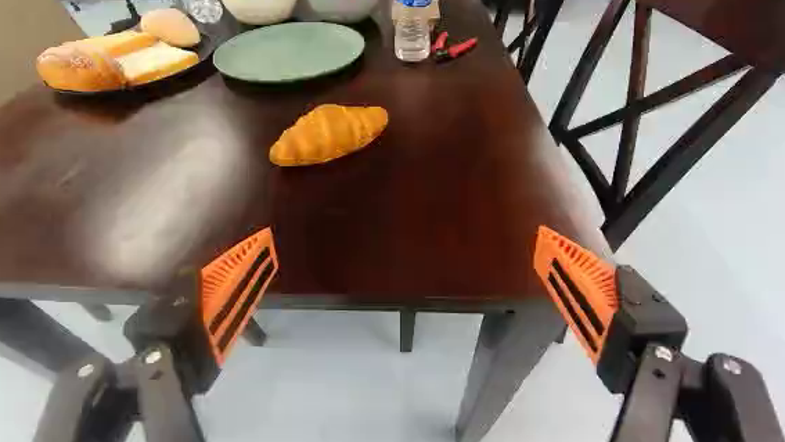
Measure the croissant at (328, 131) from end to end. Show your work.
True size ≈ 13.9 cm
Endpoints: (269, 154), (384, 110)
Size in pixels = √((384 - 269)² + (154 - 110)²) = 123 px
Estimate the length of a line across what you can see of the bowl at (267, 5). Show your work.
True size ≈ 13.5 cm
Endpoints: (223, 5), (293, 6)
Size in pixels = √((293 - 223)² + (6 - 5)²) = 70 px
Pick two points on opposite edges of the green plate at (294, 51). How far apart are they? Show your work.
True size ≈ 24.7 cm
Endpoints: (213, 63), (363, 42)
Size in pixels = √((363 - 213)² + (63 - 42)²) = 151 px
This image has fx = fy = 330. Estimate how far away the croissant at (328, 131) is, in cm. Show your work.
Distance = focal length × true size / size in pixels = 330 × 13.9 / 123 = 37.3 cm
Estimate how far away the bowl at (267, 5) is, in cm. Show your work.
Distance = focal length × true size / size in pixels = 330 × 13.5 / 70 = 63.6 cm
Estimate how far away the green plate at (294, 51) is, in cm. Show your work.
Distance = focal length × true size / size in pixels = 330 × 24.7 / 151 = 54.0 cm
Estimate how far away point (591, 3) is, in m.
3.233
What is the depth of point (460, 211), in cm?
31.3
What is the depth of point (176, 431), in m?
0.085
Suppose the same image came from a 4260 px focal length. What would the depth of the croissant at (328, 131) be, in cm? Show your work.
Distance = focal length × true size / size in pixels = 4260 × 13.9 / 123 = 481.4 cm
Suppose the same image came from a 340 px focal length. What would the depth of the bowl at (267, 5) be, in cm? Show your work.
Distance = focal length × true size / size in pixels = 340 × 13.5 / 70 = 65.6 cm
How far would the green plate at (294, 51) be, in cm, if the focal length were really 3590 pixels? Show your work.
Distance = focal length × true size / size in pixels = 3590 × 24.7 / 151 = 587.2 cm
